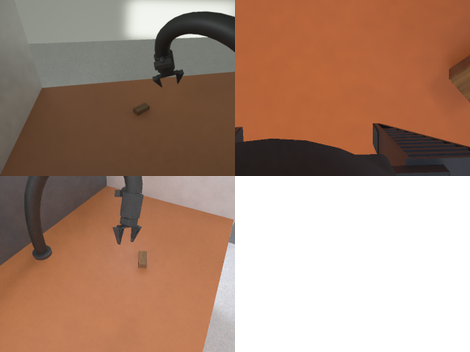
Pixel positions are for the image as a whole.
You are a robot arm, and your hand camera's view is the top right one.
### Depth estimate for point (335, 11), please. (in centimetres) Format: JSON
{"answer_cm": 31.6}

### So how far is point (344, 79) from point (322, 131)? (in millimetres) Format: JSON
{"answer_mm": 80}

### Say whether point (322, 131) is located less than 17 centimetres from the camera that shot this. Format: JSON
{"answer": false}

